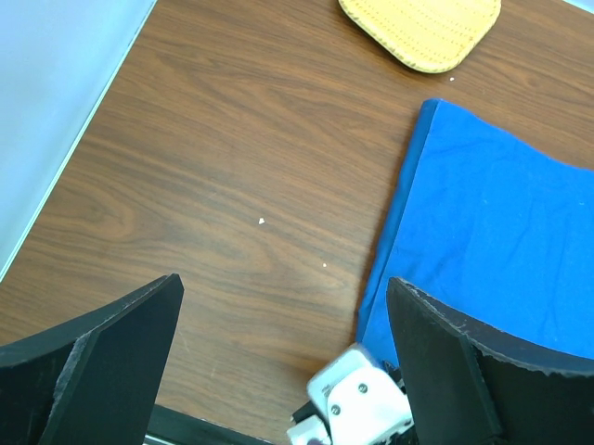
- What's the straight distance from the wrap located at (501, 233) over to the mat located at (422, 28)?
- 29.1cm
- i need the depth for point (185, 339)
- 37.8cm
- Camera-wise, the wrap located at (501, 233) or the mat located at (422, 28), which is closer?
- The wrap
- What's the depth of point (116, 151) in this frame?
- 40.4cm
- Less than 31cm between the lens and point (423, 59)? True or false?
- False
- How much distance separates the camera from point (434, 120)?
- 42.0cm
